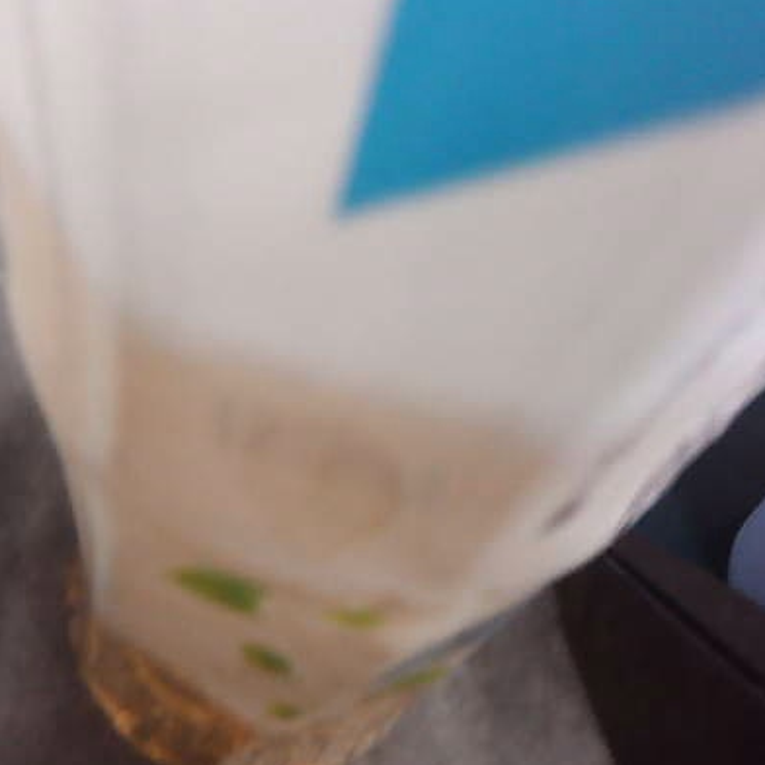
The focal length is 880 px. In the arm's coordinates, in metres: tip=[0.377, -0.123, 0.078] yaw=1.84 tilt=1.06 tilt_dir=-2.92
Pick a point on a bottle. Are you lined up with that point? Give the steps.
Bottle: at (264, 231)
Spot straight below the gripper: (243, 656)
Gap right in the image ≈ -0.007 m, ignoring height (the point only appears right of the landing spot because of the viewpoint)
Gap up in the image ≈ -0.020 m, ignoring height (the point only appears above the landing spot because of the viewpoint)
Image right, in the arm's axes = (cos(yaw), sin(yaw)) = (cos(1.84), sin(1.84)) = (-0.266, 0.964)
Image up, in the arm's axes = (-sin(yaw), cos(yaw)) = (-0.964, -0.266)
Move = gap right × image right + gap up × image up = -0.007 × (-0.266, 0.964) + (-0.020) × (-0.964, -0.266) = (0.021, -0.001) m
Target = tip + move = (0.377, -0.123) + (0.021, -0.001) = (0.398, -0.124) m
Length of the move = √(0.021² + (-0.001)²) = 0.021 m
Lined up (within 0.02 m)? 0.021 ≥ 0.02, so no
